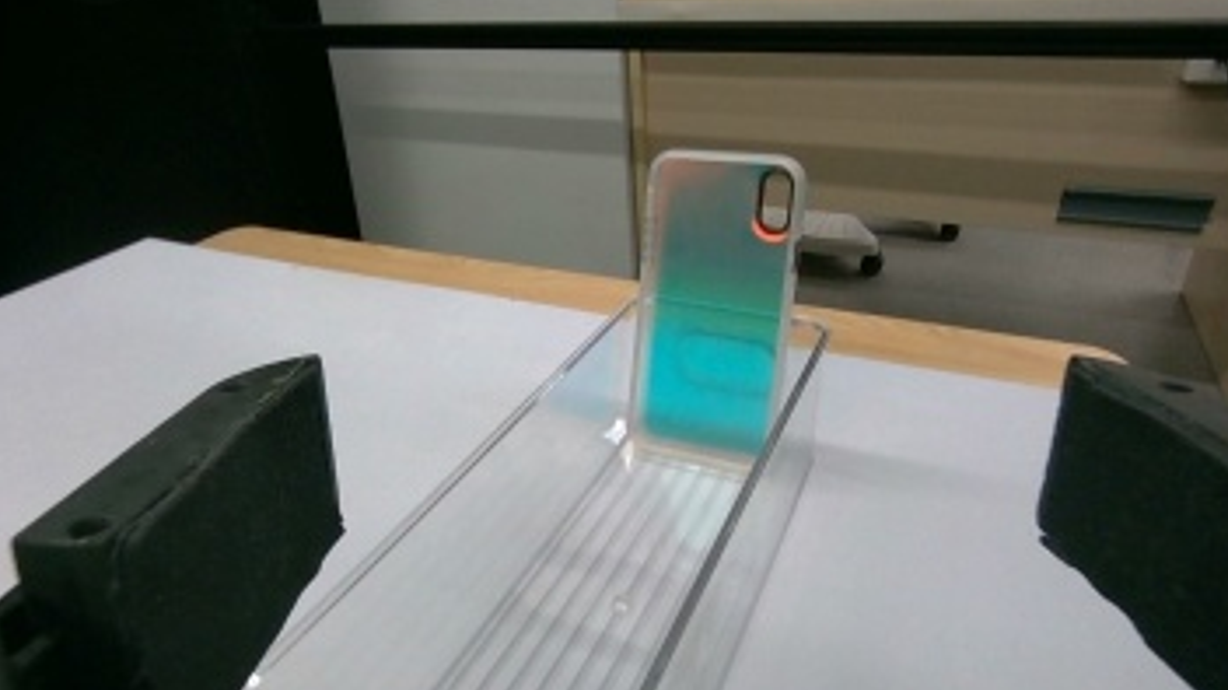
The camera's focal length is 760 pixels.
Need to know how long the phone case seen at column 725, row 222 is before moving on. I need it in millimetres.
That's around 140 mm.
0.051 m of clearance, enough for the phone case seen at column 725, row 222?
No.
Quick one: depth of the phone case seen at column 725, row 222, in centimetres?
Roughly 35.3 cm.
